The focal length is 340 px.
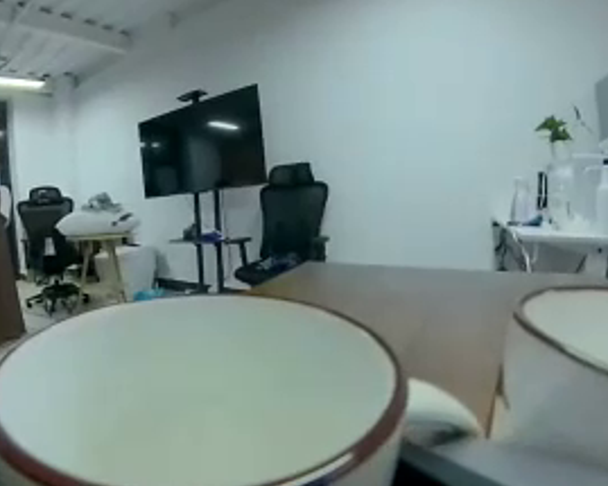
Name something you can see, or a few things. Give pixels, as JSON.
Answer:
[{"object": "white cup", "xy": [193, 478]}]

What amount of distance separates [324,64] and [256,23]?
2.425 feet

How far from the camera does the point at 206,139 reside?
2.46m

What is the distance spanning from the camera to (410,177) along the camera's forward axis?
241.3 cm

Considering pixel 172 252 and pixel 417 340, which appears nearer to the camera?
pixel 417 340

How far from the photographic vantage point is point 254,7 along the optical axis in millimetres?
2658

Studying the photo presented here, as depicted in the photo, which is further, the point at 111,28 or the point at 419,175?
the point at 111,28

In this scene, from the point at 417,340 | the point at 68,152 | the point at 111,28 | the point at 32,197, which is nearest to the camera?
the point at 417,340

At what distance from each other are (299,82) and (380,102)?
644mm

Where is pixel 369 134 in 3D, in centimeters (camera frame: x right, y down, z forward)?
(47.8, -74.4, 247.9)

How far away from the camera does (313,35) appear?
8.251ft

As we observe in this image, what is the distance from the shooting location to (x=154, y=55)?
3105mm

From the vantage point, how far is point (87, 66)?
3528mm

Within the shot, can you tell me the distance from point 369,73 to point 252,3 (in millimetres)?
1229

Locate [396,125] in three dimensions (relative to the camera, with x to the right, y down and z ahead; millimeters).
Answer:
(652, -778, 2402)

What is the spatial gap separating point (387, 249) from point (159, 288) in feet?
7.36

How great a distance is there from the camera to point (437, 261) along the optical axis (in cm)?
239.9

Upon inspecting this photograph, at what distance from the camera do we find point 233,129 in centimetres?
235.5
